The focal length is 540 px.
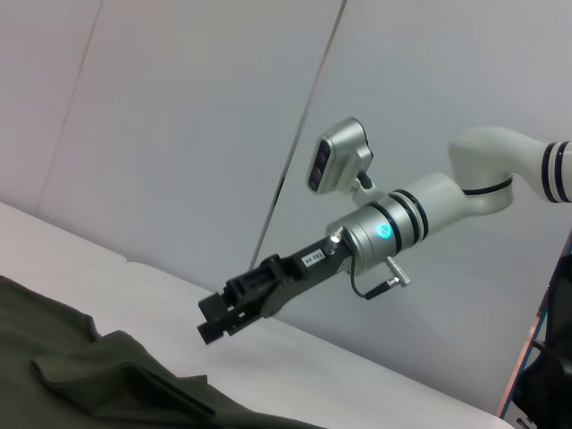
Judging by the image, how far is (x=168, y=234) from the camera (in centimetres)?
87.8

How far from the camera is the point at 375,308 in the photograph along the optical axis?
31.44 inches

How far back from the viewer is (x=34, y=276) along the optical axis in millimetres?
645

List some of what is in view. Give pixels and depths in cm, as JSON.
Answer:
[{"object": "shirt", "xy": [90, 376], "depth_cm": 40.8}, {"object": "table", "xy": [375, 376], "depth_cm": 72.1}]

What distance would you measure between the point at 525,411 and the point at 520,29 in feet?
5.620

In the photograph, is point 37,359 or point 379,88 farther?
point 379,88

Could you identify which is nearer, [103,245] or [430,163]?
[430,163]

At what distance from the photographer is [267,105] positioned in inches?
33.03

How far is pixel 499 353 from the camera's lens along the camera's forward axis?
761mm

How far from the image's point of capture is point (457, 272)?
773mm

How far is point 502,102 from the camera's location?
75.7 centimetres

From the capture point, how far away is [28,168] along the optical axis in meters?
0.940

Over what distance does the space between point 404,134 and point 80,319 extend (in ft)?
1.650

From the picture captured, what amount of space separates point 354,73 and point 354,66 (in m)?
0.011

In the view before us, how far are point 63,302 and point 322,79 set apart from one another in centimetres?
47.7

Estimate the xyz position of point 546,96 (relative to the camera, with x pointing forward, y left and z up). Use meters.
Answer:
(0.744, -0.360, 0.164)

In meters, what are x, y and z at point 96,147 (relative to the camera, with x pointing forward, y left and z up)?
(0.911, 0.306, 0.119)
